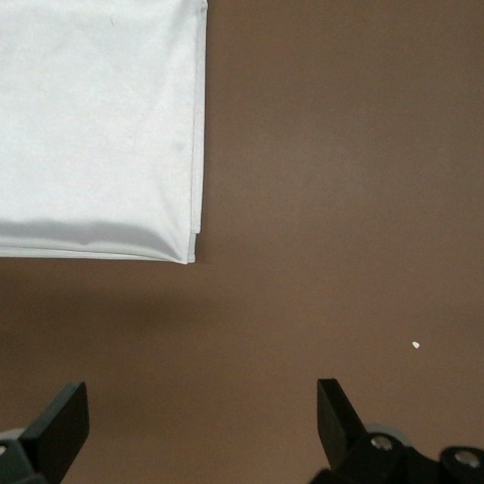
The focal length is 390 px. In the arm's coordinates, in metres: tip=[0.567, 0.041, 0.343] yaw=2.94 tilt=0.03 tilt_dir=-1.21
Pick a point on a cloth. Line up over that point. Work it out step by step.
Cloth: pixel (55, 113)
Spot straight below the gripper: (222, 265)
Offset right in the image ≈ -0.206 m
Offset up in the image ≈ 0.196 m
Image right, in the arm's axes = (cos(yaw), sin(yaw)) = (cos(2.94), sin(2.94)) = (-0.980, 0.200)
Image up, in the arm's axes = (-sin(yaw), cos(yaw)) = (-0.200, -0.980)
Move = offset right · image right + offset up · image up = -0.206 · (-0.980, 0.200) + 0.196 · (-0.200, -0.980) = (0.163, -0.233) m
Target = tip + move = (0.567, 0.041) + (0.163, -0.233) = (0.730, -0.192) m
Length of the move = √(0.163² + (-0.233)²) = 0.284 m
Lined up already (within 0.02 m)? 0.284 ≥ 0.02, so no
